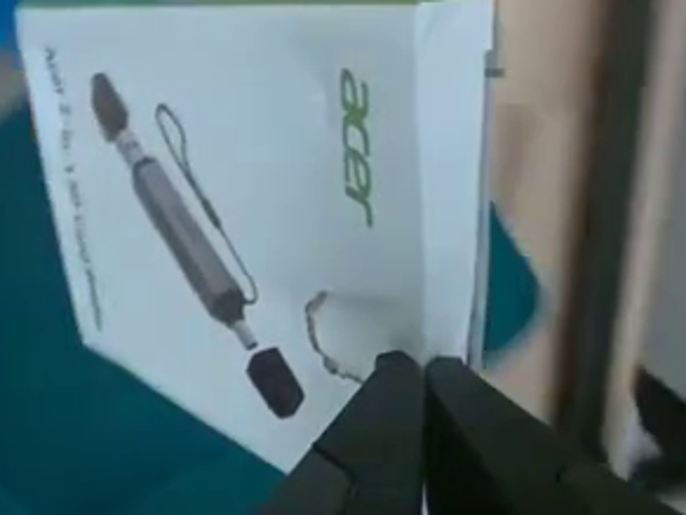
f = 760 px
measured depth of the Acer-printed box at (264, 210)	114 mm
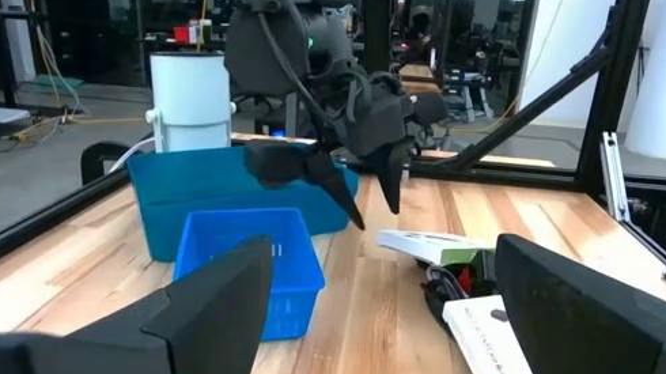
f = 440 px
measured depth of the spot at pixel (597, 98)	684 mm
